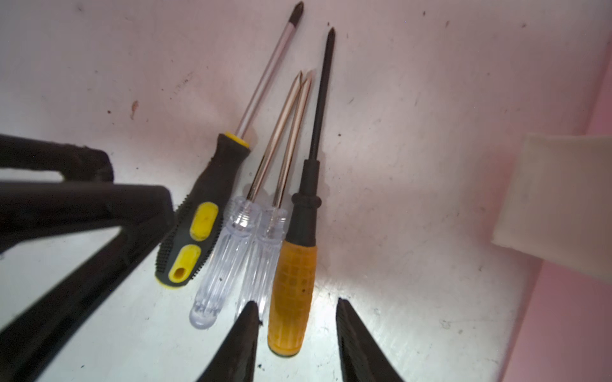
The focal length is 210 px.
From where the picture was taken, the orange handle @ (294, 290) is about 107 mm away.
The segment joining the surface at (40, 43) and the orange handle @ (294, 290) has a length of 207 mm.
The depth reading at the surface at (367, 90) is 115 mm.
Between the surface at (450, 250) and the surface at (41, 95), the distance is 263 mm.
